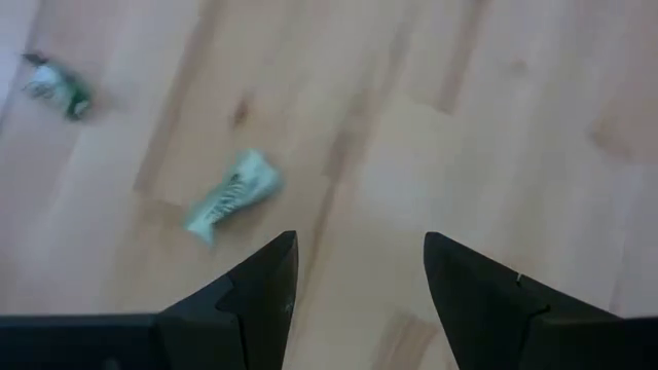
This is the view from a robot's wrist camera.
TCP to the green packet at (56, 86) along tool axis - 13.4 centimetres
wrist-cam gripper alignment to the green packet at (56, 86) - left 19.6 centimetres, then up 4.4 centimetres
